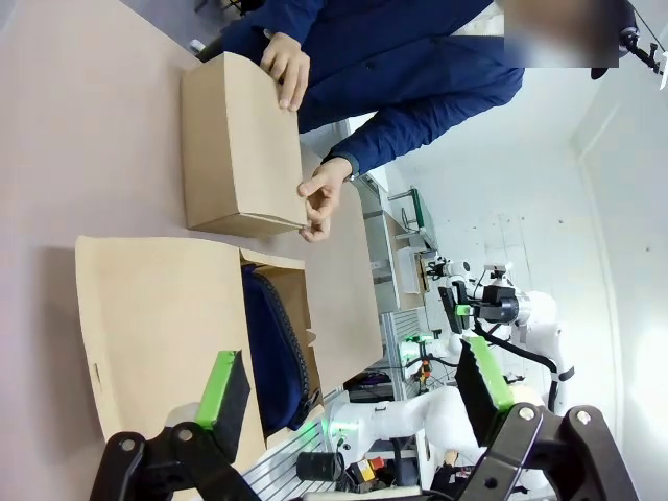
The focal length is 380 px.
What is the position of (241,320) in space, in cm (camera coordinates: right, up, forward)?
(-10.4, -7.3, 41.4)

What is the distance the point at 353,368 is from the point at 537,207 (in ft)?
9.772

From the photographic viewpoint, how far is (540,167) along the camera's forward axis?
3205mm

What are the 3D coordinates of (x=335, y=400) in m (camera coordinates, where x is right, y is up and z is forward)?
(0.005, -0.446, 1.116)

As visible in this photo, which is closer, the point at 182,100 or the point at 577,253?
the point at 182,100

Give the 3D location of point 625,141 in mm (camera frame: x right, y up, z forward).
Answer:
(2320, 912, 2274)

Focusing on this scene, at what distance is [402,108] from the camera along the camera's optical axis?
2.581 feet

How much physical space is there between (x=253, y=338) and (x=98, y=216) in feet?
0.786

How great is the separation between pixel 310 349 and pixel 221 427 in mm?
503

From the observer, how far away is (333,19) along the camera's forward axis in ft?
2.150

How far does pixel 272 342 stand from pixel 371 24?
60.8cm

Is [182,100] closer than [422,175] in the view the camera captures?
Yes

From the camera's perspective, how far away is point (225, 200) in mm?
442

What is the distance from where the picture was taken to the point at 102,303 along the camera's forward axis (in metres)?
0.270

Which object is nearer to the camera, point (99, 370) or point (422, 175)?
point (99, 370)

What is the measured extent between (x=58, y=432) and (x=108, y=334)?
0.370ft

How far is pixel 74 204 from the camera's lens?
0.315 metres

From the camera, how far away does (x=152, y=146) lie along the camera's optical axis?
0.433 m

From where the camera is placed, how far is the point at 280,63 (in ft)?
1.837

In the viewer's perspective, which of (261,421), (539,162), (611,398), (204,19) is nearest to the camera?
(261,421)

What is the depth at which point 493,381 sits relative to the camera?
0.110 metres

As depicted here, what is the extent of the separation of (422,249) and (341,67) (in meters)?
2.226

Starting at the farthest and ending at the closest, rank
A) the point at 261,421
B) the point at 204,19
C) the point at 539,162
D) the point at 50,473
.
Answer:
the point at 539,162, the point at 204,19, the point at 261,421, the point at 50,473
